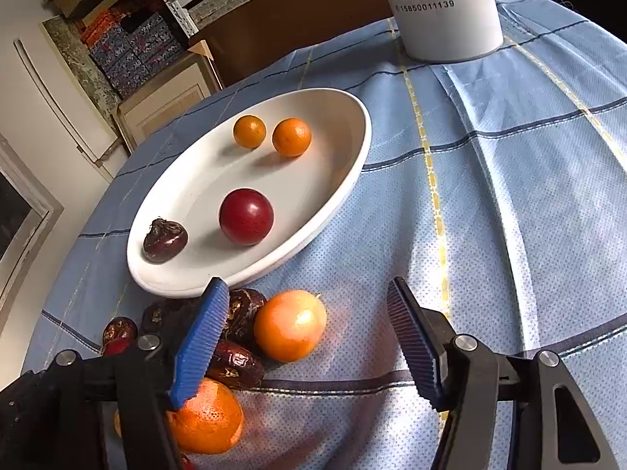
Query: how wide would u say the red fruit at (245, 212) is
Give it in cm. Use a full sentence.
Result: To fit around the red fruit at (245, 212), the fingers should spread 4.0 centimeters.
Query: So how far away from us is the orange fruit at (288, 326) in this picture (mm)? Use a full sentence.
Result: The orange fruit at (288, 326) appears at a camera distance of 146 millimeters.
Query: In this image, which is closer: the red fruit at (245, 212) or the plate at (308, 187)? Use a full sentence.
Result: Between the red fruit at (245, 212) and the plate at (308, 187), the one that comes first in depth is the red fruit.
